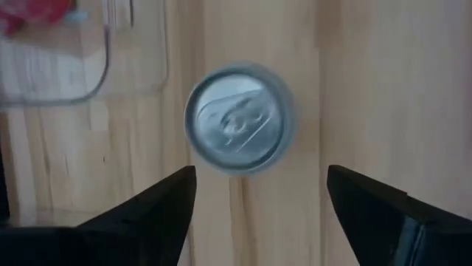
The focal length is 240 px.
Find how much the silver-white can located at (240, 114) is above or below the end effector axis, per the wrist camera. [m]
0.023 m up.
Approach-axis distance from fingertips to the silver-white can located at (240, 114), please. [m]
0.023 m.
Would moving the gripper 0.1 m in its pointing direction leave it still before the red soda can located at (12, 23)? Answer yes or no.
Yes.
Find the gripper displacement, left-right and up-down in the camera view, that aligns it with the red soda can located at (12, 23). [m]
0.259 m to the left; 0.082 m up.
